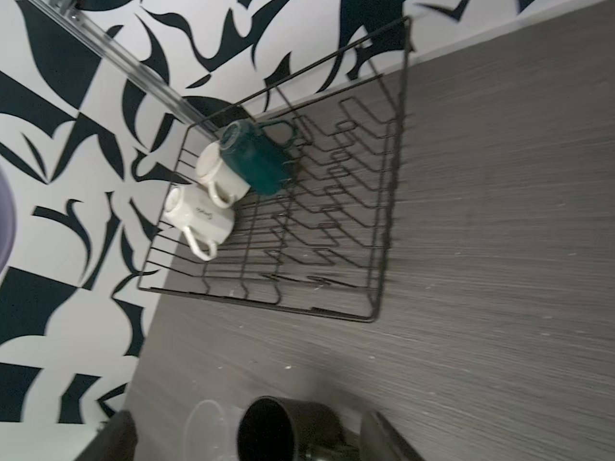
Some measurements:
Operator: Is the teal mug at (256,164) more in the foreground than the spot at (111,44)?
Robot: yes
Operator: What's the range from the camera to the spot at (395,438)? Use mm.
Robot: 80 mm
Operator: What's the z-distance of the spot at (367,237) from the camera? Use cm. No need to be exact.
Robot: 45 cm
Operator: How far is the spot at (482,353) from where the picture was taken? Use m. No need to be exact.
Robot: 0.34 m
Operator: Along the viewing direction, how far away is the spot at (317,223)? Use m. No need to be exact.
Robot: 0.51 m
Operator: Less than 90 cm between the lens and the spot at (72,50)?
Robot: yes
